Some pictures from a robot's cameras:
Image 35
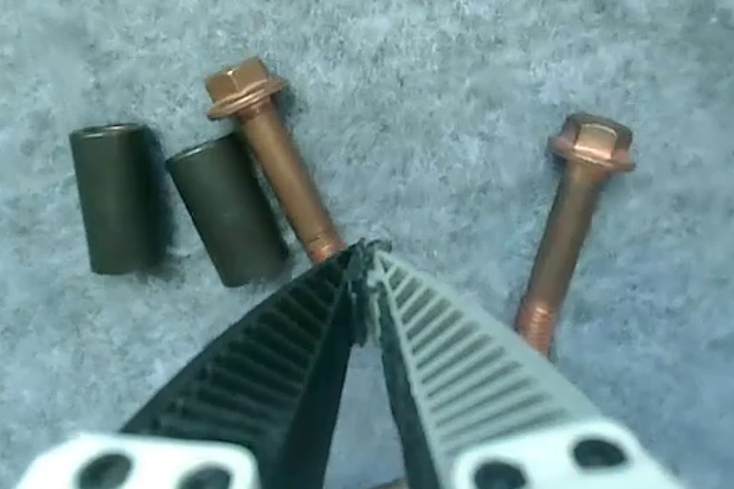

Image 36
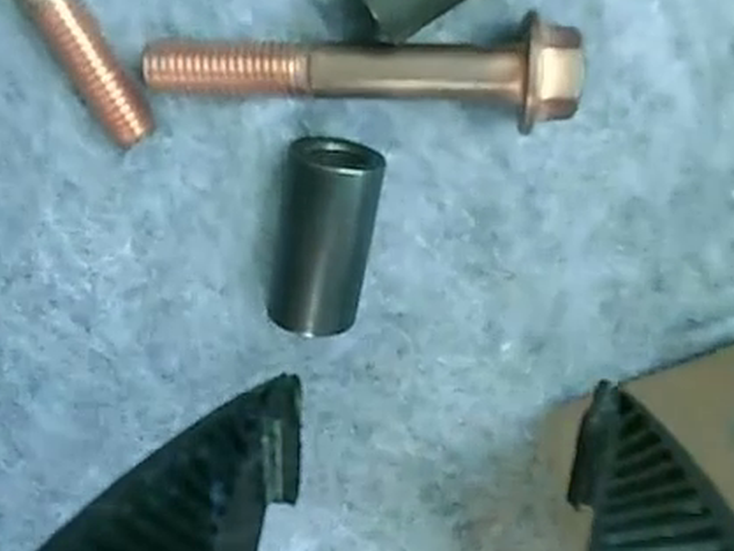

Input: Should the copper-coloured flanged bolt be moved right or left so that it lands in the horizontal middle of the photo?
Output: left
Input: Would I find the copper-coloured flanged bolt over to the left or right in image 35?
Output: left
